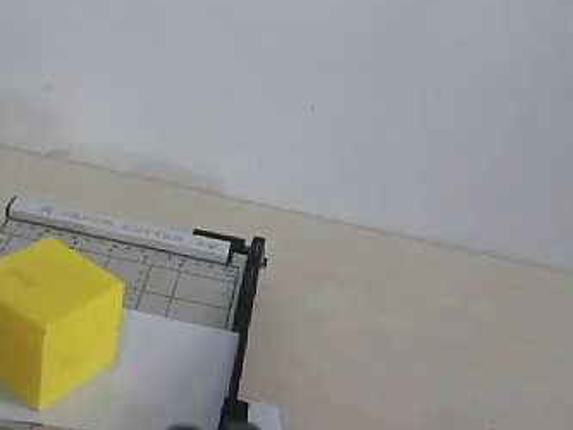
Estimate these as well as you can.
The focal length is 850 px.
Operator: Checking: how far is the spot at pixel <474, 315> from my camera right now? (Unit: millimeters)
Robot: 680
Operator: Tell me if the spot at pixel <501, 405> is nearer to the camera than 1000 millimeters. Answer yes or no.
Robot: yes
Operator: camera distance: the spot at pixel <560, 239> less than the spot at pixel <372, 384>? Answer yes or no.
Robot: no
Operator: whether the spot at pixel <36, 386> is farther from the viewer than the spot at pixel <566, 346>
Answer yes or no.
Robot: no
Operator: Q: distance between the spot at pixel <560, 239> and the spot at pixel <566, 346>? (Unit: millimeters)
Robot: 111
Operator: Give me the range from the camera to the spot at pixel <291, 315>. (Unit: millimeters)
Robot: 635
